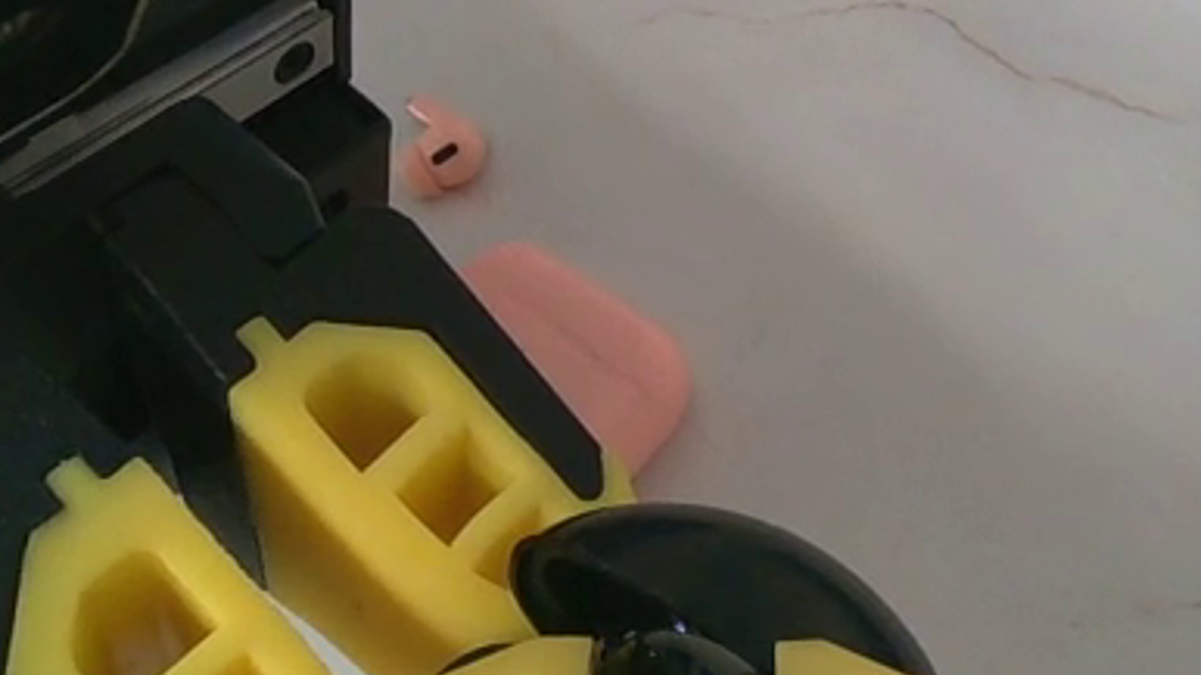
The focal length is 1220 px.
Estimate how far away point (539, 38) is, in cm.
31.7
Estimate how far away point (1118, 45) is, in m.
0.282
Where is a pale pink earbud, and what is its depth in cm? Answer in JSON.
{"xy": [443, 160], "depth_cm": 28.9}
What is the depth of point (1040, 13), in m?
0.291
